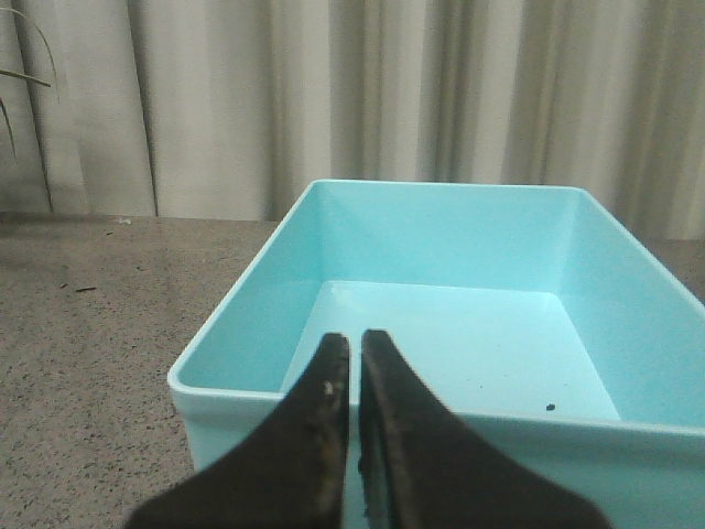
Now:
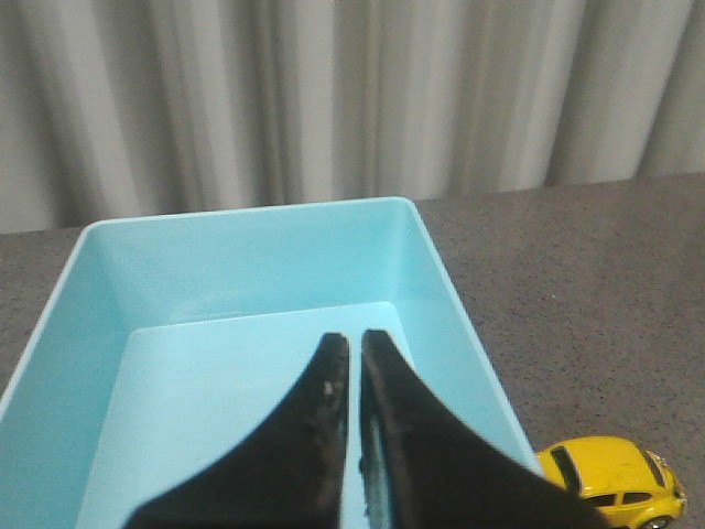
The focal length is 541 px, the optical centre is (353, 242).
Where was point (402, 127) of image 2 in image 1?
[571, 167]
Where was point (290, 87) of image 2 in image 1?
[472, 122]
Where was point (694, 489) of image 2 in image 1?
out of view
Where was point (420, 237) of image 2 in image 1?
[592, 214]
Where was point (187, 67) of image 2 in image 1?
[391, 100]
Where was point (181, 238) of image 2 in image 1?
[379, 202]
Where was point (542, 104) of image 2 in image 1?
out of view
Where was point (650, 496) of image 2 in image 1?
out of view
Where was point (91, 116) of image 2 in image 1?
[312, 132]
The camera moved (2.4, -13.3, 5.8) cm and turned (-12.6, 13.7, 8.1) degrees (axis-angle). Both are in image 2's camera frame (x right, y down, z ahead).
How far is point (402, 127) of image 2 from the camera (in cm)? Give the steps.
In image 1: (571, 167)
Lens distortion: small
Without the rotation = (571, 167) rotated by (12.6, -13.7, -8.1) degrees = (419, 27)
Disparity in y = 27 - 127 = -100 px
Pixels from centre = 27 - 242 = -215 px
Depth = (focal length * move down - pixels from centre * move ahead) / disparity = (541 * (-13.3) - (-215) * 5.8) / (-100) = (-7195.3 - (-1247)) / (-100) = -5948.3 / (-100) = 59.5 cm
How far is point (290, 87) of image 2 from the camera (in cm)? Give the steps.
In image 1: (472, 122)
Lens distortion: small
Without the rotation = (472, 122) rotated by (12.6, -13.7, -8.1) degrees = (317, -15)
Disparity in y = -15 - 87 = -102 px
Pixels from centre = -15 - 242 = -257 px
Depth = (focal length * move down - pixels from centre * move ahead) / disparity = (541 * (-13.3) - (-257) * 5.8) / (-102) = (-7195.3 - (-1490.6)) / (-102) = -5704.7 / (-102) = 55.9 cm
